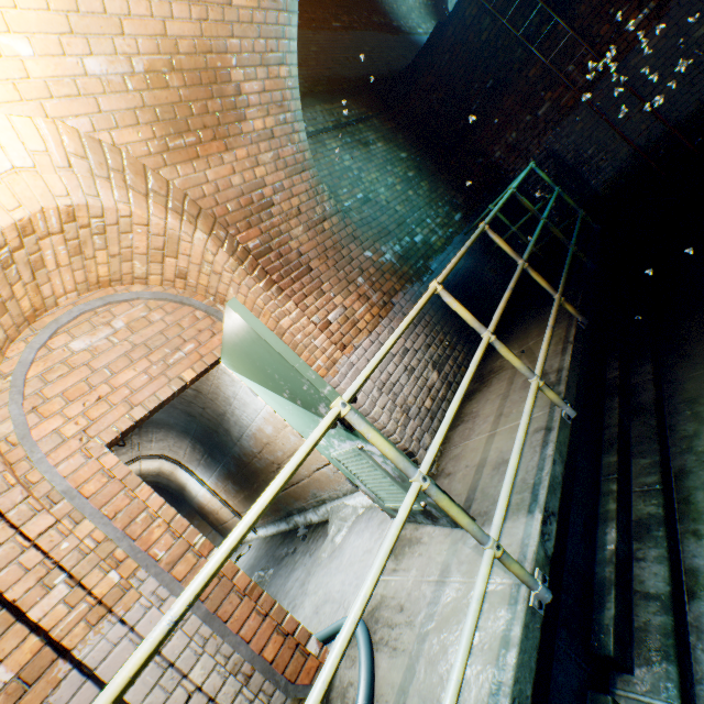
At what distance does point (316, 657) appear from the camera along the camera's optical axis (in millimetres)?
2371

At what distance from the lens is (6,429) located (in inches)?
86.1

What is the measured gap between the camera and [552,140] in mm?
6391

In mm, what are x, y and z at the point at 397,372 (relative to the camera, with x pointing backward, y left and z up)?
(-3814, -495, -221)

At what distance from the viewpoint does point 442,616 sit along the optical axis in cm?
192

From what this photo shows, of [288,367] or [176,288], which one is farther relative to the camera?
[176,288]

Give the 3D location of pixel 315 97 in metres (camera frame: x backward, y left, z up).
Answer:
(-5.90, 0.62, 4.27)

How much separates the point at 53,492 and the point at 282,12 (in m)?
4.11

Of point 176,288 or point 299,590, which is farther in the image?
point 299,590

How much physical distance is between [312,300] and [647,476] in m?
3.13

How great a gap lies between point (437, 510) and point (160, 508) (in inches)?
73.0

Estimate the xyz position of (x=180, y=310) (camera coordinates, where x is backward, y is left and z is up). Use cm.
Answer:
(-312, 151, 37)

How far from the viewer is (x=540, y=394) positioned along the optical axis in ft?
9.17

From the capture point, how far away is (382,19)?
9781 millimetres

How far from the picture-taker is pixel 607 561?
217 cm

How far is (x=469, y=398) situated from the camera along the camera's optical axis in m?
3.91

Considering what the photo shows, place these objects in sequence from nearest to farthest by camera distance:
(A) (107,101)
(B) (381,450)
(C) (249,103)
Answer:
1. (B) (381,450)
2. (A) (107,101)
3. (C) (249,103)

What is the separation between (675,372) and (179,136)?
4.71 meters

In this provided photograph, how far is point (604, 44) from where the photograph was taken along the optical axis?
543cm

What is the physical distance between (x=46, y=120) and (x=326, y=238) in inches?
98.9

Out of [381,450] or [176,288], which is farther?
[176,288]

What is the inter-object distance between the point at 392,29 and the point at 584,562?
12.9 meters

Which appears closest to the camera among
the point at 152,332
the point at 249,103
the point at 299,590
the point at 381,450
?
the point at 381,450
